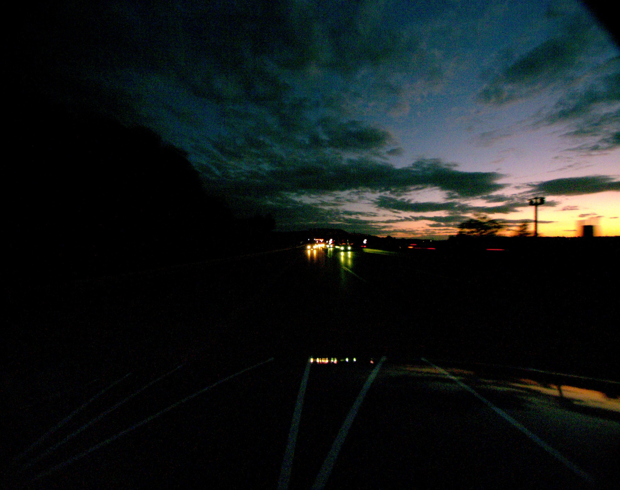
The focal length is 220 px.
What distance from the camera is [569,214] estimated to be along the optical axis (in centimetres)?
510

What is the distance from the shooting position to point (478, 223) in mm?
43195

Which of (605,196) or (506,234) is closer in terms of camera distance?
(605,196)

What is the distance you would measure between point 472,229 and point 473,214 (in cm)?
472

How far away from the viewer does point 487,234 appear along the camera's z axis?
42573mm

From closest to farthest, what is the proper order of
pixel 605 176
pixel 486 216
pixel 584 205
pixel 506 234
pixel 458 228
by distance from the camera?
pixel 605 176 → pixel 584 205 → pixel 506 234 → pixel 486 216 → pixel 458 228

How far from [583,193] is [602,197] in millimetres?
313

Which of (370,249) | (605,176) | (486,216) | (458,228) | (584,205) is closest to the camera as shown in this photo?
(605,176)

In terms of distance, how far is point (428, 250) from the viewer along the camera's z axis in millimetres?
21764

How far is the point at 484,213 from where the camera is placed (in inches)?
1679

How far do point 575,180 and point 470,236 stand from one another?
4943 cm

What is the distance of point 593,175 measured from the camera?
4.69 metres

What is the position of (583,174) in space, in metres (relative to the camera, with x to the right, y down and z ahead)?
(6.02, -1.61, 4.81)

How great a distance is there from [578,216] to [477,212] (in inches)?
1922

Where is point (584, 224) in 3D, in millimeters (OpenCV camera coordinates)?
(6095, -510, 4858)

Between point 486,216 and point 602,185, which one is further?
point 486,216

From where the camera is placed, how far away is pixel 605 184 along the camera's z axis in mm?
4479

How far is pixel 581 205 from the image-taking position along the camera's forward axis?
16.1 ft

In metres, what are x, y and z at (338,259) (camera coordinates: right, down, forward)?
(2.73, 1.26, 22.09)

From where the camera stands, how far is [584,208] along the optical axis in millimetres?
4850

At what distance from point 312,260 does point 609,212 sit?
18.8m

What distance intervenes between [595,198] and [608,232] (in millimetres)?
740

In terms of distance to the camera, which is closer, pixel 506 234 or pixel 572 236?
pixel 572 236
